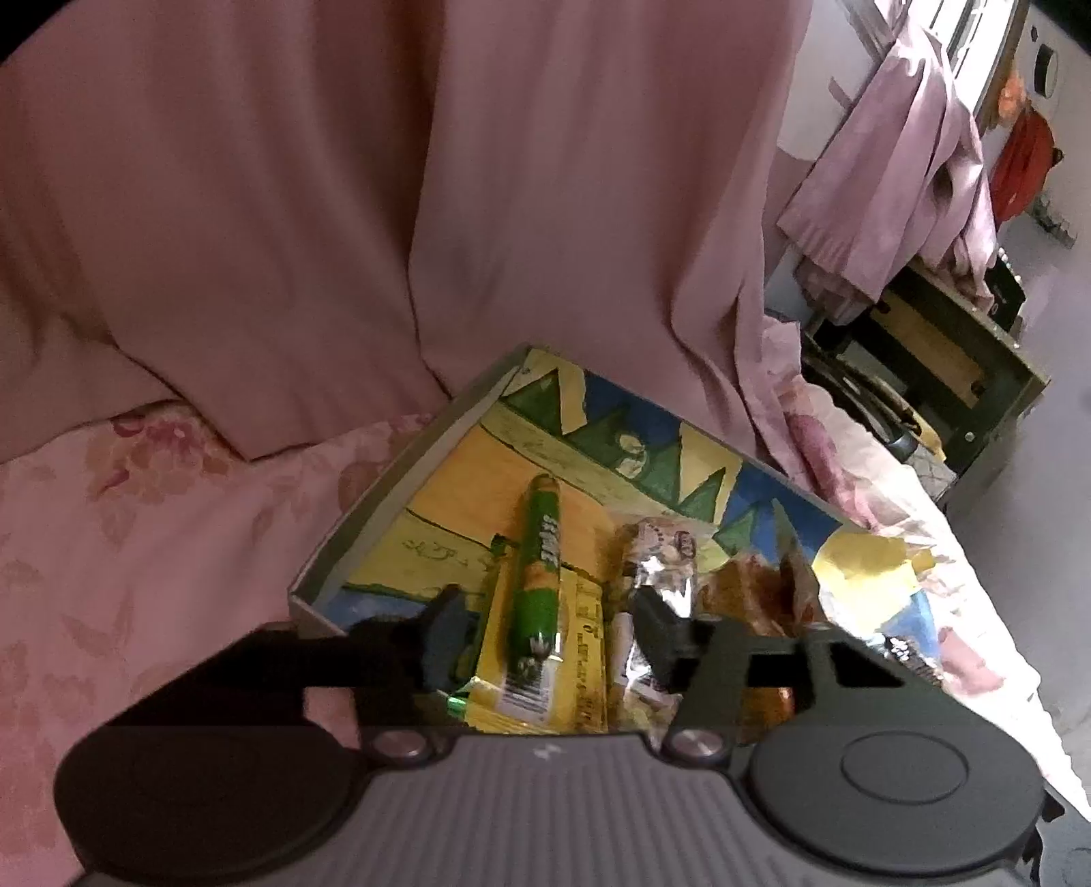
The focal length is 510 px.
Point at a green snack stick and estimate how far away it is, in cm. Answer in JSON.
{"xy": [536, 598], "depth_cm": 17.6}
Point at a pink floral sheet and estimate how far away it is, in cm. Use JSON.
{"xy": [145, 546], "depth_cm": 15.1}
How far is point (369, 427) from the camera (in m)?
0.26
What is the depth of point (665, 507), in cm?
32.0
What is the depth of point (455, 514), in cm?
24.7
